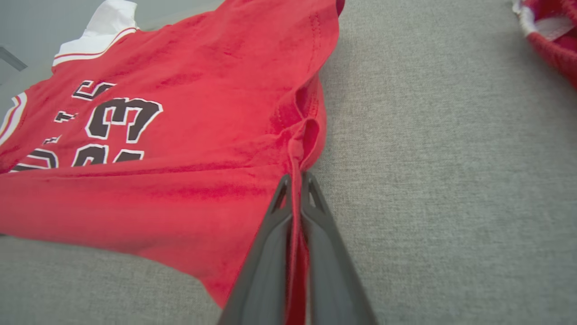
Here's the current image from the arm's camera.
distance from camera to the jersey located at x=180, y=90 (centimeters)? 19.0 cm
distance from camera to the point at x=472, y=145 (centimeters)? 11.8 cm
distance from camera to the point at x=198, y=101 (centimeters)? 17.9 cm
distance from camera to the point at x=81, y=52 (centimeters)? 28.8 cm
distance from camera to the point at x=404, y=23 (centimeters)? 18.1 cm
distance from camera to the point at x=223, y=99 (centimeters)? 17.3 cm
